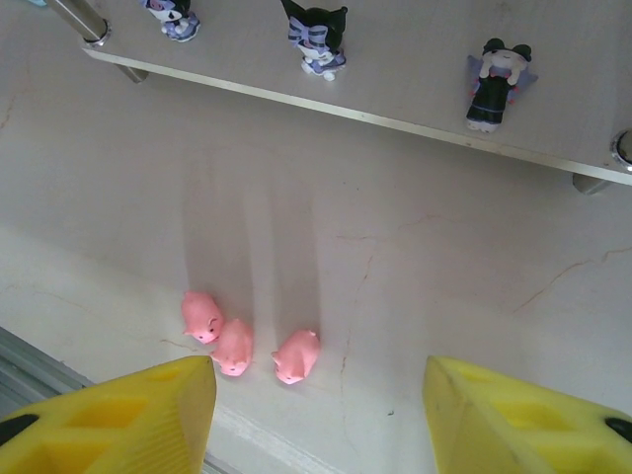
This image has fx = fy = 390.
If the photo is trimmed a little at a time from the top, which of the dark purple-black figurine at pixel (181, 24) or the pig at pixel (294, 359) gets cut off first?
the dark purple-black figurine
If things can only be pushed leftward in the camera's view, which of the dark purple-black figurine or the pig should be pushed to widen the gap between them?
the dark purple-black figurine
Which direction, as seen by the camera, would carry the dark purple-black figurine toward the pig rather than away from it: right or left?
right
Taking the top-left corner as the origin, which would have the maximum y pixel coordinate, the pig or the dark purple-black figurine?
the pig
